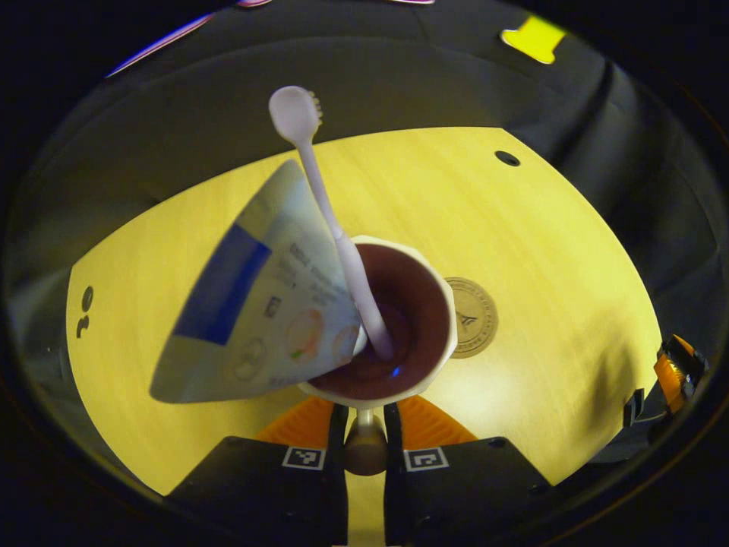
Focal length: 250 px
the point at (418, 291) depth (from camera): 106 mm
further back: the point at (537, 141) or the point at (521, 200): the point at (537, 141)
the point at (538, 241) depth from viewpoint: 273 mm
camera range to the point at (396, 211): 287 mm
